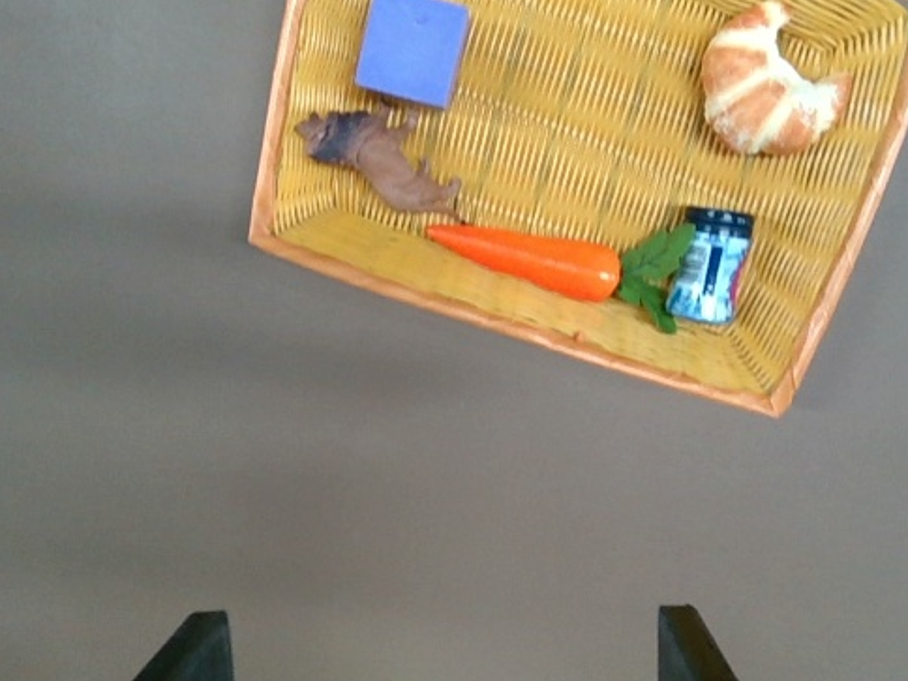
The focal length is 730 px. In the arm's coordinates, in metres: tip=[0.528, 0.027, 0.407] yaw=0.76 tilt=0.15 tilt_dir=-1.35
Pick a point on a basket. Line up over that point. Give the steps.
Basket: pixel (573, 134)
Where the gripper would land: (515, 316)
Offset right in the picture ≈ 0.038 m
Offset up in the picture ≈ 0.123 m
Picture right, in the arm's axes = (cos(yaw), sin(yaw)) = (cos(0.76), sin(0.76)) = (0.725, 0.689)
Picture up, in the arm's axes = (-sin(yaw), cos(yaw)) = (-0.689, 0.725)
Move = offset right × picture right + offset up × picture up = 0.038 × (0.725, 0.689) + 0.123 × (-0.689, 0.725) = (-0.057, 0.115) m
New position = tip + move = (0.528, 0.027) + (-0.057, 0.115) = (0.471, 0.142) m
Distance to move = √((-0.057)² + 0.115²) = 0.128 m
Lined up before the move (within 0.02 m)? 0.128 ≥ 0.02, so no
